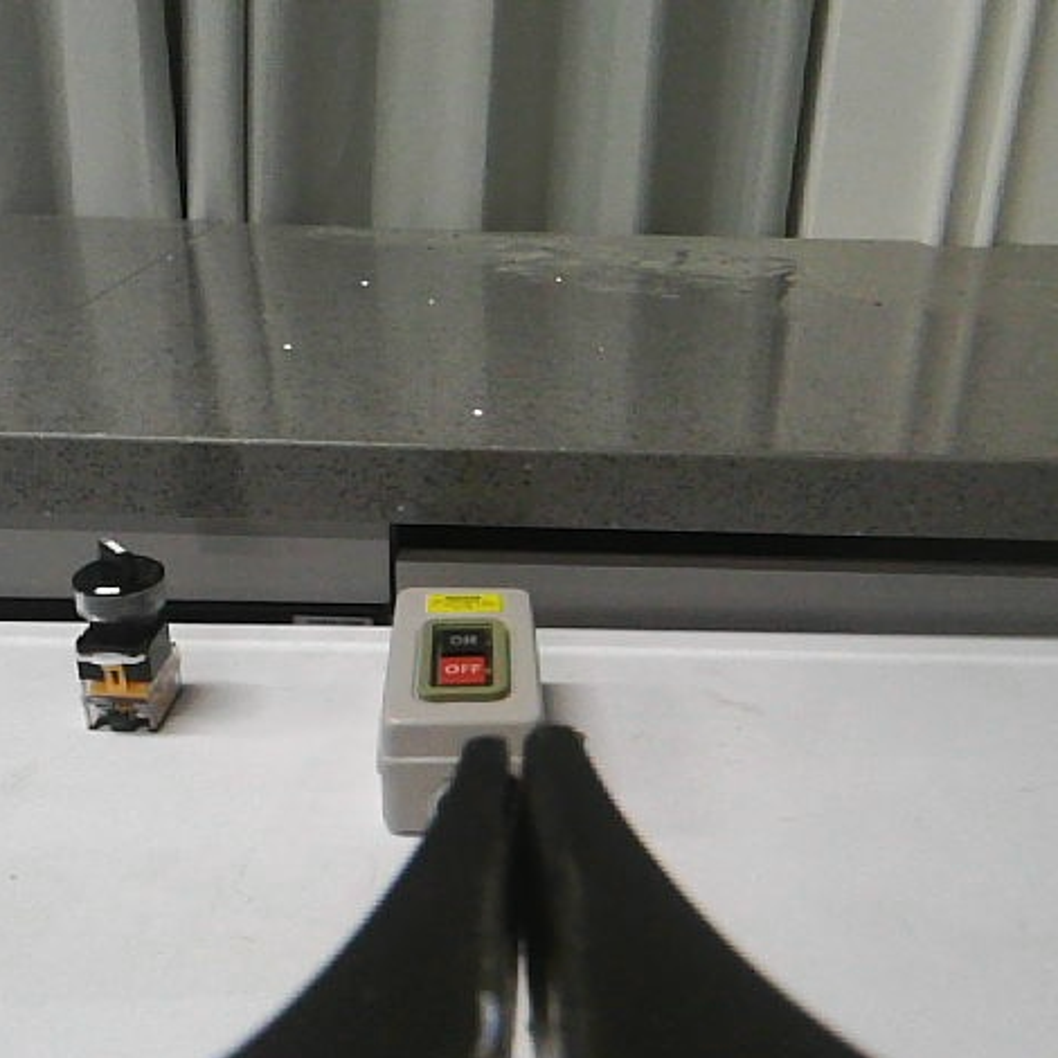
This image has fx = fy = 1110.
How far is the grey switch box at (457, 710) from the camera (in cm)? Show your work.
Physical size: about 5.5 cm
Endpoints: (383, 710), (541, 710)
Apparent size = 541 - 383 = 158 px
Depth = focal length * physical size / apparent size = 1110 * 5.5 / 158 = 38.6 cm
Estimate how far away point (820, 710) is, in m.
0.485
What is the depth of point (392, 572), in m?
0.545
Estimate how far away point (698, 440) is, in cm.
51.5
